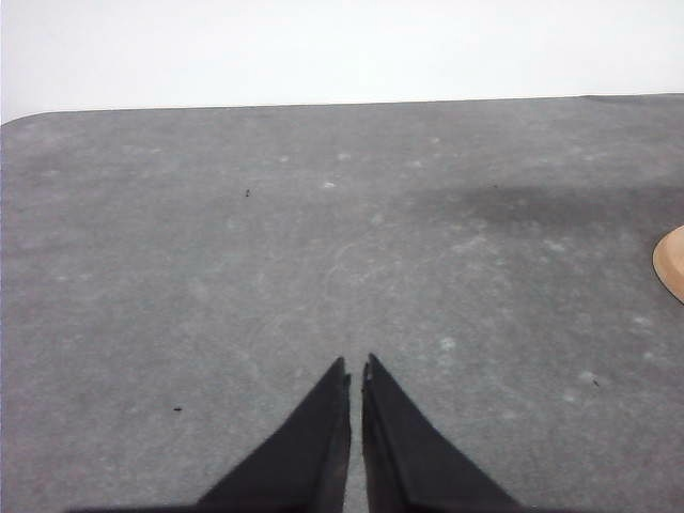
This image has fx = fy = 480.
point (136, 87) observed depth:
66.3 centimetres
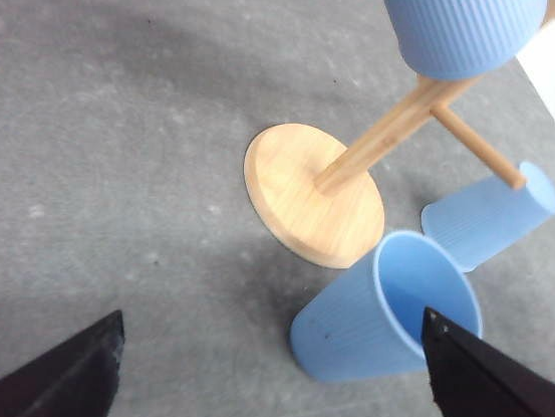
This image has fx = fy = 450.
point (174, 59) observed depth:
42.3 centimetres
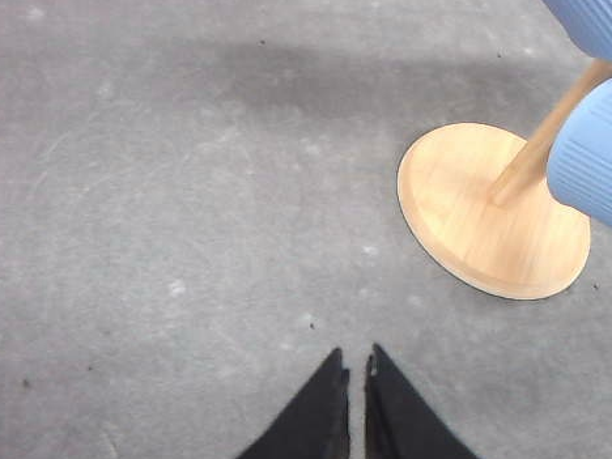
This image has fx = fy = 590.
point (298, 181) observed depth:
41.1 centimetres
